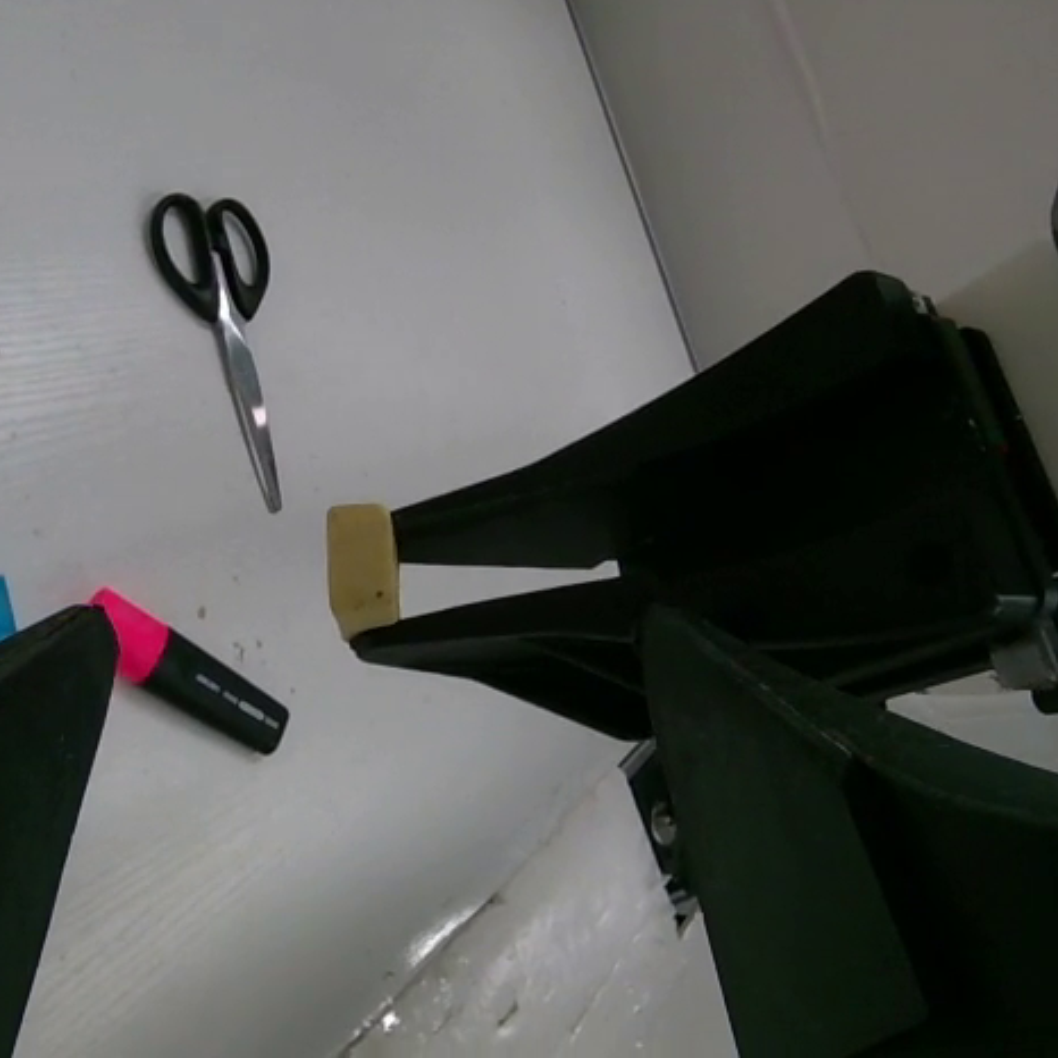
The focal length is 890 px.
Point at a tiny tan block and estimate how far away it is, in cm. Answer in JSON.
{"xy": [362, 530], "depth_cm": 17.4}
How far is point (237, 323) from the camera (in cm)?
43.5
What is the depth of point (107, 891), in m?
0.337
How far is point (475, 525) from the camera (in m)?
0.196
